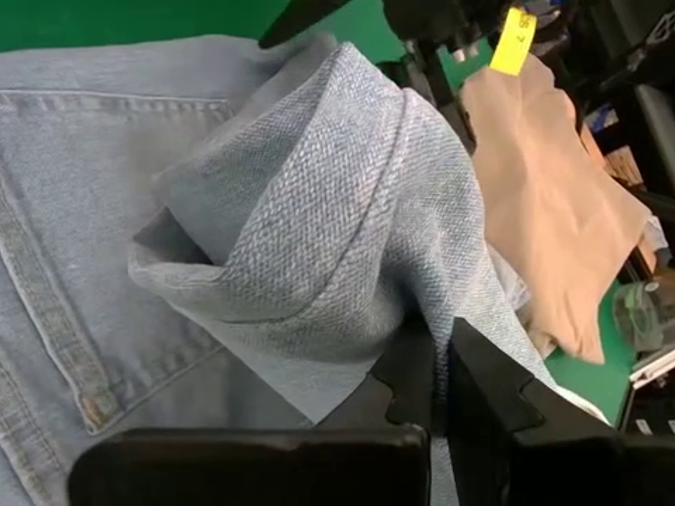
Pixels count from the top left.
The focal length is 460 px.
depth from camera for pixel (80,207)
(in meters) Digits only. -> 0.223
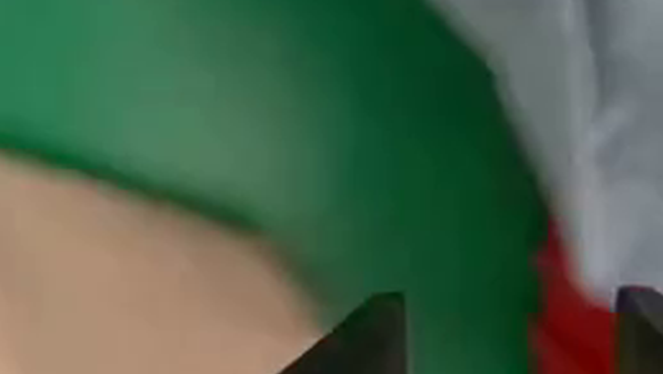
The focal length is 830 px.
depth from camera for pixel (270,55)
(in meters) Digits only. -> 0.266
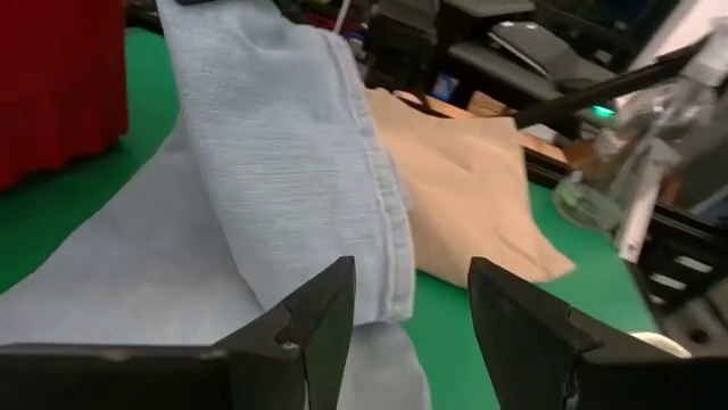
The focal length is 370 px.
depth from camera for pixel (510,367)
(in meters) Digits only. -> 0.077
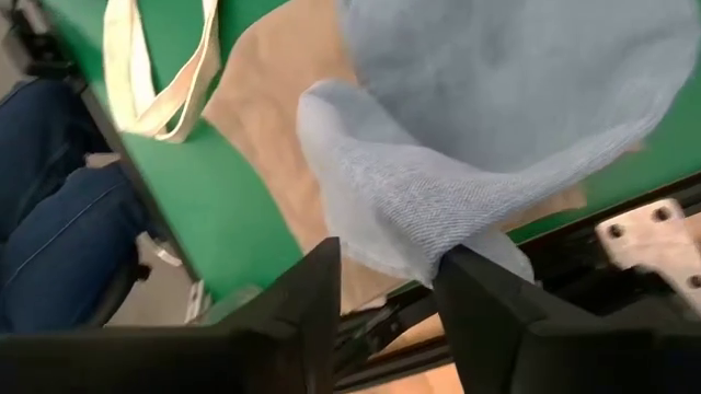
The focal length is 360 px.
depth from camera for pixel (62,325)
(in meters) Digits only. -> 0.668
